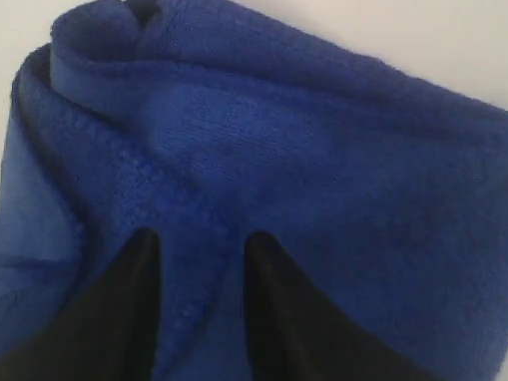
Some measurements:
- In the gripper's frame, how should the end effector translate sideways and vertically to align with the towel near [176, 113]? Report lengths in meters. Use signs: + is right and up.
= -0.007, 0.025
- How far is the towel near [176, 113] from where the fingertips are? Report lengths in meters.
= 0.053
